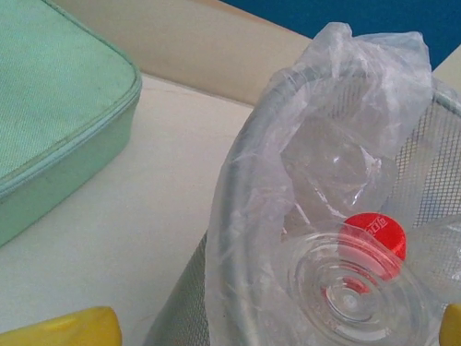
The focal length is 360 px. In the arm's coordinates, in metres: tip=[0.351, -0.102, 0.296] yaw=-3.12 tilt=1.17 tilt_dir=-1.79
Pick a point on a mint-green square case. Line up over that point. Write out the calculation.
Mint-green square case: pixel (58, 90)
Where the gripper would land: below the picture
Error right in the picture ≈ -0.123 m
Error up in the picture ≈ 0.240 m
Picture right, in the arm's axes = (cos(yaw), sin(yaw)) = (cos(-3.12), sin(-3.12)) = (-1.000, -0.022)
Picture up, in the arm's axes = (-sin(yaw), cos(yaw)) = (0.022, -1.000)
Move = error right × picture right + error up × picture up = -0.123 × (-1.000, -0.022) + 0.240 × (0.022, -1.000) = (0.128, -0.237) m
Target = tip + move = (0.351, -0.102) + (0.128, -0.237) = (0.479, -0.339) m
Distance to move = √(0.128² + (-0.237)²) = 0.269 m
Already lined up (within 0.02 m)? 0.269 ≥ 0.02, so no
